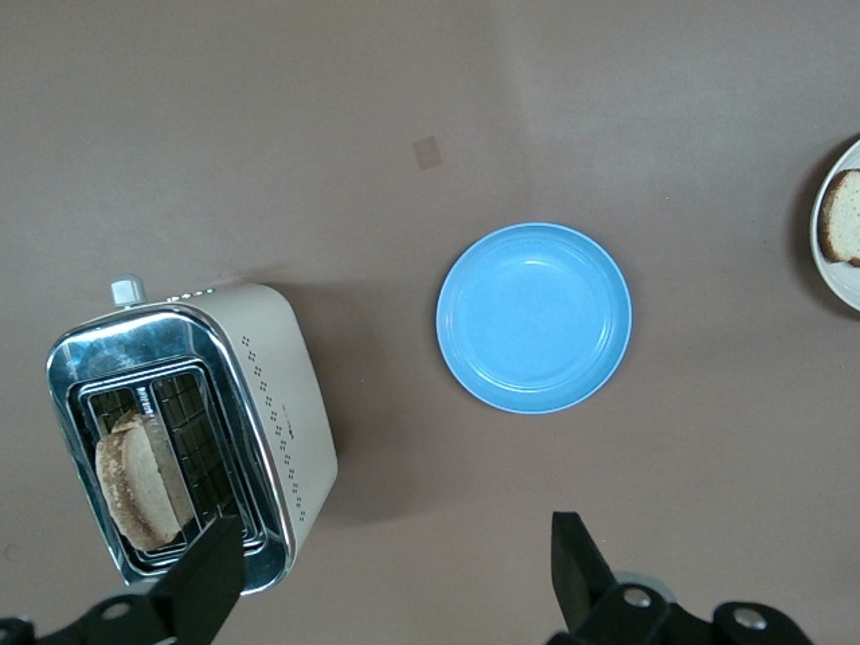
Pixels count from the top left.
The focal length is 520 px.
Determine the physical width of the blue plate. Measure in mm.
about 200 mm

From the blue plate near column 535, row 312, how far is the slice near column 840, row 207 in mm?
about 314 mm

